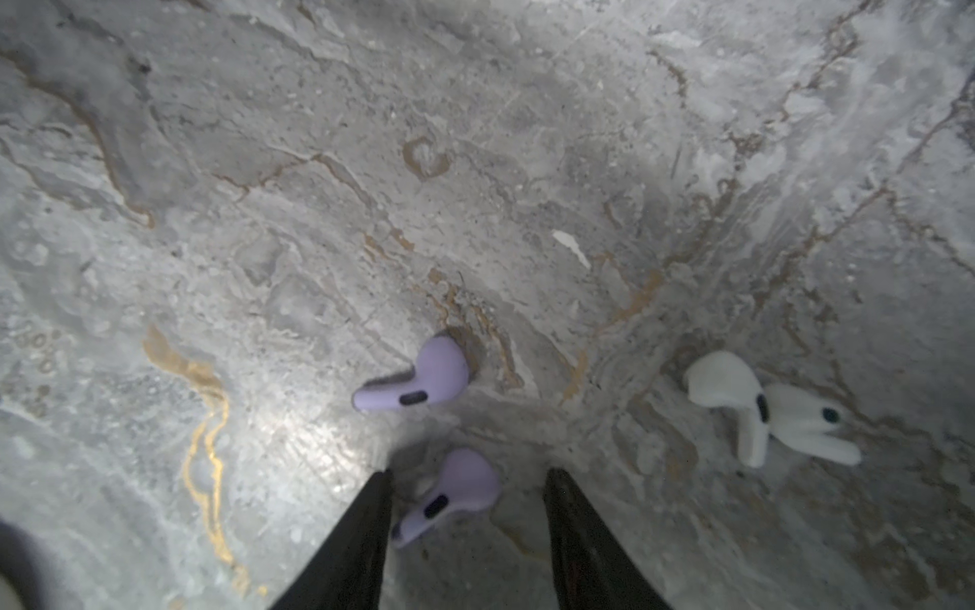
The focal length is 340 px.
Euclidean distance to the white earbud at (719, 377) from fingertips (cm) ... 7.4
